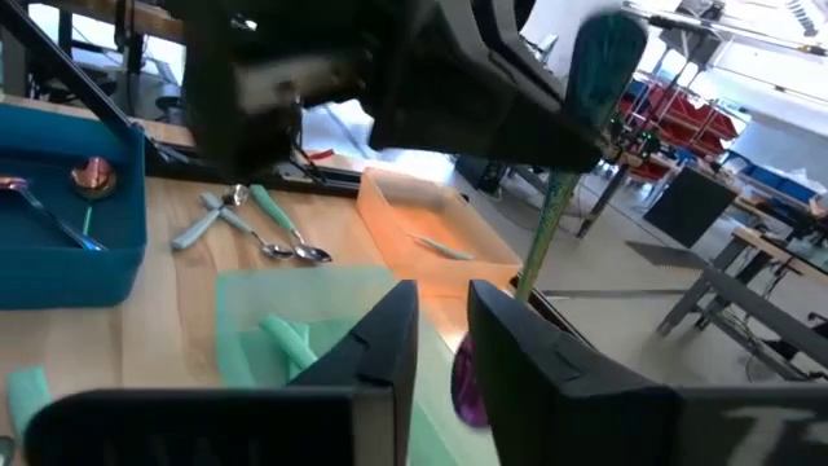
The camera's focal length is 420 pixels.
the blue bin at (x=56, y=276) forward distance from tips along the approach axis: 19.5 cm
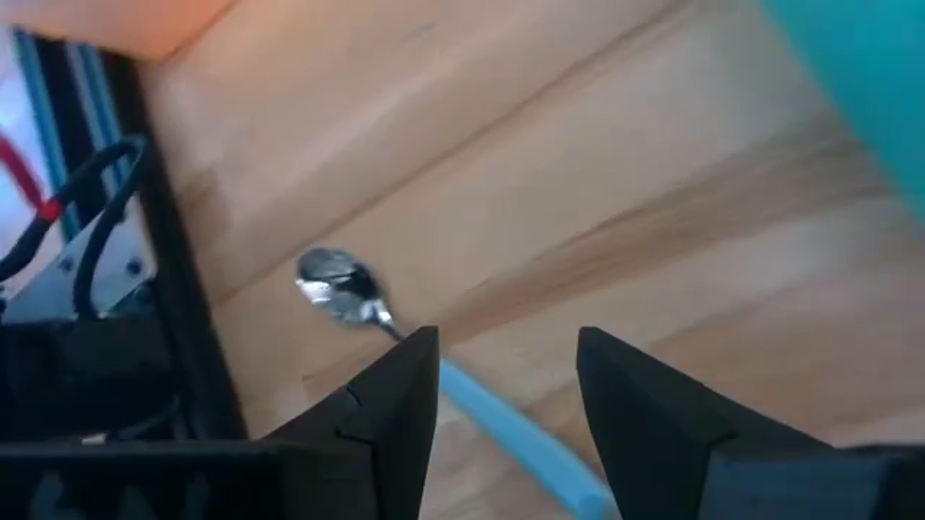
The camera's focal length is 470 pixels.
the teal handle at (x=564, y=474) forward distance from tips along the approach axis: 3.2 cm
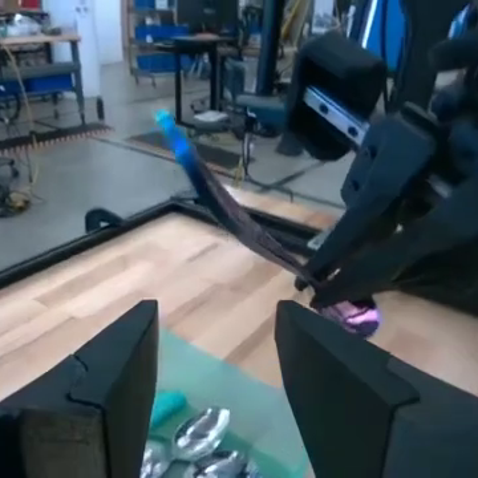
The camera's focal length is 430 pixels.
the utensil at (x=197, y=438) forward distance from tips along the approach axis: 19.1 cm
